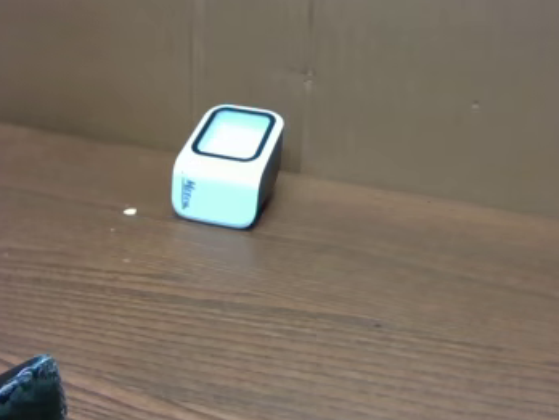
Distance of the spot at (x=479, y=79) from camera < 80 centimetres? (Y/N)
Y
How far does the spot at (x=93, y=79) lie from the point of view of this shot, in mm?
704 millimetres
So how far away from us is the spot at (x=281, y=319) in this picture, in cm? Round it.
41 centimetres
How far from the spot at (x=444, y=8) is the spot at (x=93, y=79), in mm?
455 millimetres
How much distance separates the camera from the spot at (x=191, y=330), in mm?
388 millimetres
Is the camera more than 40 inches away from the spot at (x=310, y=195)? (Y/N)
N
